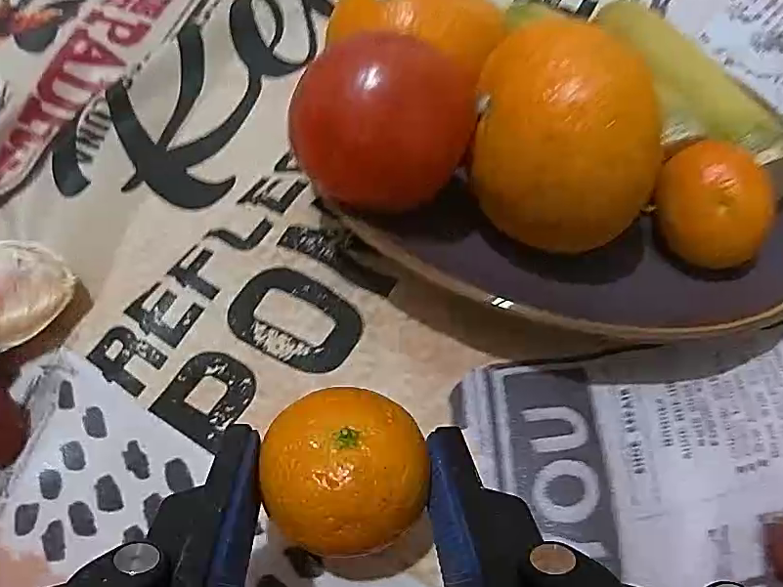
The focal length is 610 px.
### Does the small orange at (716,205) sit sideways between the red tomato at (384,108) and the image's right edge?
yes

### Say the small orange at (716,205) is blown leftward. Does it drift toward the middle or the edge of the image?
the middle

